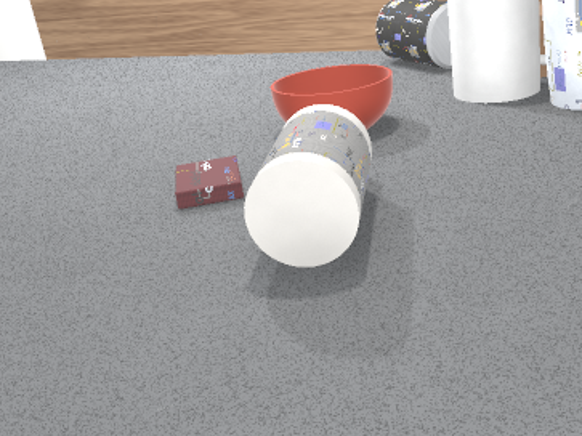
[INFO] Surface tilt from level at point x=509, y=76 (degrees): 90°
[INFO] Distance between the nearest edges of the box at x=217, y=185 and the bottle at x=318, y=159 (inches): 1.5 in
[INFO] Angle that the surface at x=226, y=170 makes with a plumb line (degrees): 90°
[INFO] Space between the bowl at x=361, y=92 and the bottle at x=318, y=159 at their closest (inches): 2.6 in
